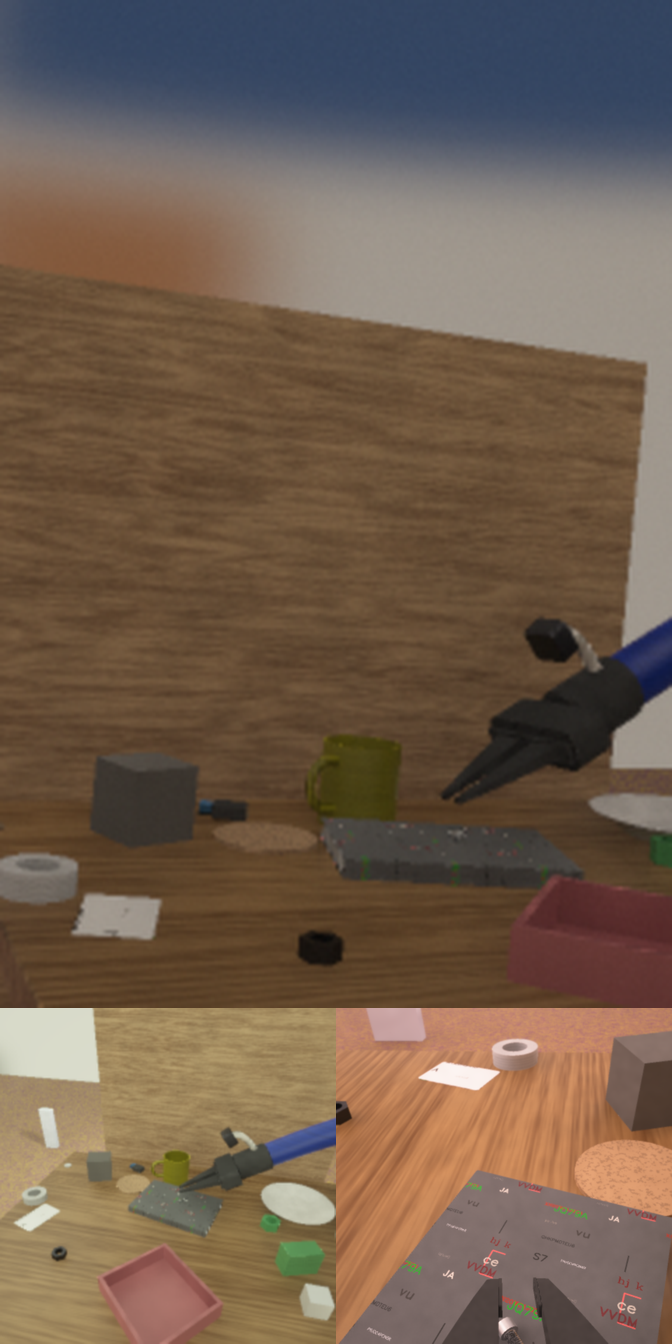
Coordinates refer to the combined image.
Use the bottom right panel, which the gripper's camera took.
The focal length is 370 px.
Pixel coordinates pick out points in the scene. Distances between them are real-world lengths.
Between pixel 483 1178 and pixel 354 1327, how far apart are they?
12.6 cm

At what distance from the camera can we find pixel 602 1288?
0.190 metres

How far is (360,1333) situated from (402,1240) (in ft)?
0.246

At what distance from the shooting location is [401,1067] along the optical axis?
47.8 centimetres

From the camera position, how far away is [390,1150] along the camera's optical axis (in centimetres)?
32.8

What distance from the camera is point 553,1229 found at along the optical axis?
0.735 ft

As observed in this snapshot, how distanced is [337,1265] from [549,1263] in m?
0.134

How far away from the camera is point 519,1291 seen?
191 mm

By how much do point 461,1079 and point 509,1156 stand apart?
6.58 inches

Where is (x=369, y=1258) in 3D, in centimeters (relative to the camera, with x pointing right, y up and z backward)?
(-8.6, -5.3, -23.5)

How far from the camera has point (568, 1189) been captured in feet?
0.905

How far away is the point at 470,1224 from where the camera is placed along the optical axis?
0.231 meters

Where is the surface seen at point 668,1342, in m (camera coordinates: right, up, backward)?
(0.082, -0.083, -0.183)

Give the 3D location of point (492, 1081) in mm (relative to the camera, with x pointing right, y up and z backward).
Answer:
(-13, 110, -428)

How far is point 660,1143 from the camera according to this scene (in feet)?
1.033

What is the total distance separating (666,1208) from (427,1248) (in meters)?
0.160

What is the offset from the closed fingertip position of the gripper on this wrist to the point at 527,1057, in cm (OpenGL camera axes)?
(2.3, 18.8, -28.9)

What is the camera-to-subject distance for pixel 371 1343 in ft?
0.570

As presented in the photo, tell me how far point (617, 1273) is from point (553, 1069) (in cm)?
30.7
